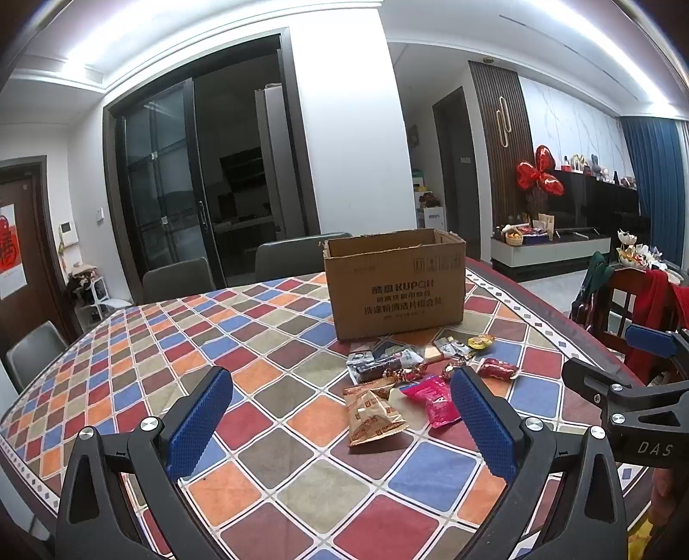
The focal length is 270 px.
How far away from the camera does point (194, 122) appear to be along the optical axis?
1300 mm

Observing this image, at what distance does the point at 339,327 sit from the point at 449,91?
3.365m

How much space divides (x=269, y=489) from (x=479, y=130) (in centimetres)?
298.8

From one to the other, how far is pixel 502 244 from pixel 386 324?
7.538ft

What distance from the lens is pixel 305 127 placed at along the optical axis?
1.313m

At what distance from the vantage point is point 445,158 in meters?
3.074

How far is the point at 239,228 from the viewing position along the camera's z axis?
3439mm

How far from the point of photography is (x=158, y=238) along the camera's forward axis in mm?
1594

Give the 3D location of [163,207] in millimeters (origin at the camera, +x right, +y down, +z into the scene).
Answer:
(-1273, -608, 1514)

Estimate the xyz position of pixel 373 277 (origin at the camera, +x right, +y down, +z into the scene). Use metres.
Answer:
(0.051, -0.024, 0.407)

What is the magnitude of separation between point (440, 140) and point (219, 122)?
3.059m

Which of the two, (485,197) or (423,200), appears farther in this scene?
(423,200)

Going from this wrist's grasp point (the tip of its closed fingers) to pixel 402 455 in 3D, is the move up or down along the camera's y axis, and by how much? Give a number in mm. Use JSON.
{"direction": "down", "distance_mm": 134}

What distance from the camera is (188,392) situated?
364 millimetres

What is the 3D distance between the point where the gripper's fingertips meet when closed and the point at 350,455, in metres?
0.179

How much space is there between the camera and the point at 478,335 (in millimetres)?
401

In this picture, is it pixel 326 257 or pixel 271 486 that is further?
pixel 326 257

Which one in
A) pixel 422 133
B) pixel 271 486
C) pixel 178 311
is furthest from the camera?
pixel 422 133

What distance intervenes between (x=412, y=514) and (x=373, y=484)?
52mm

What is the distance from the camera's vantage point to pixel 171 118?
1.271m

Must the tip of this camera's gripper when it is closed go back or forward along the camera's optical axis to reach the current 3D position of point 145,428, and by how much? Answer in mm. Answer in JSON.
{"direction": "back", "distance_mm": 72}

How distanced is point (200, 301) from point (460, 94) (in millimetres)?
3192

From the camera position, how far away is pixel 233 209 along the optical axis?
137.72 inches

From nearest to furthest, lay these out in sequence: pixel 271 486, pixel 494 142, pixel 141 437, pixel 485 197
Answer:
pixel 141 437
pixel 271 486
pixel 494 142
pixel 485 197

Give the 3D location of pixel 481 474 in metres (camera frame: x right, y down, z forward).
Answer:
(0.136, 0.176, 0.185)

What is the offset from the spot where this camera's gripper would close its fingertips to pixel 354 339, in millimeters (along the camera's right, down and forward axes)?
(24, 47, 327)
